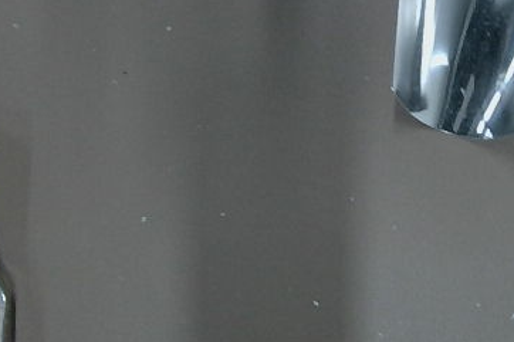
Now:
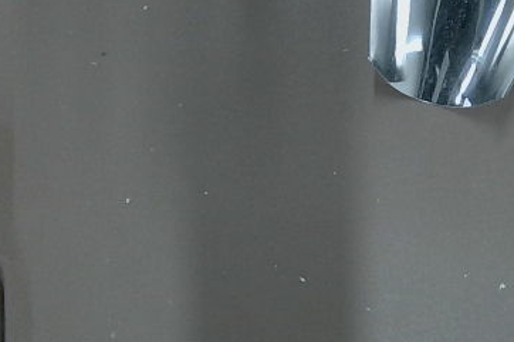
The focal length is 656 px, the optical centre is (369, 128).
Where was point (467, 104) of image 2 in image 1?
[488, 135]
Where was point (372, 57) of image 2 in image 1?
[395, 87]
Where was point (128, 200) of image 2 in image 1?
[145, 219]
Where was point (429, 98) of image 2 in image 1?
[449, 128]
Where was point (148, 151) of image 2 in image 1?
[166, 170]
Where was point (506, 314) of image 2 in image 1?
out of view
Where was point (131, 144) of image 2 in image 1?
[150, 162]
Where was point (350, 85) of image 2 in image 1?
[370, 112]
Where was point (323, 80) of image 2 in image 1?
[344, 106]
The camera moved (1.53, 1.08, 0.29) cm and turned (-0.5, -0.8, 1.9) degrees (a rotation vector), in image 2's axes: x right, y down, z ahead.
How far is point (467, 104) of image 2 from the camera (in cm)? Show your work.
Same point in image 1: (488, 135)
Lens distortion: small
With the camera's turn undone = (488, 135) rotated by (0.5, 0.8, -1.9) degrees = (498, 125)
Parallax in x = 498 − 467 = 31 px
Pixels from centre = 498 − 369 = 129 px
Depth = (focal length × move right − pixels from centre × move ahead) / parallax = (656 × 1.53 − 129 × 0.29) / 31 = (1003.68 − 37.41) / 31 = 966.27 / 31 = 31.2 cm
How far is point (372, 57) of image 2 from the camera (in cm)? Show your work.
Same point in image 1: (395, 87)
Lens distortion: small
With the camera's turn undone = (395, 87) rotated by (0.5, 0.8, -1.9) degrees = (403, 80)
Parallax in x = 403 − 372 = 31 px
Pixels from centre = 403 − 369 = 34 px
Depth = (focal length × move right − pixels from centre × move ahead) / parallax = (656 × 1.53 − 34 × 0.29) / 31 = (1003.68 − 9.86) / 31 = 993.82 / 31 = 32.1 cm
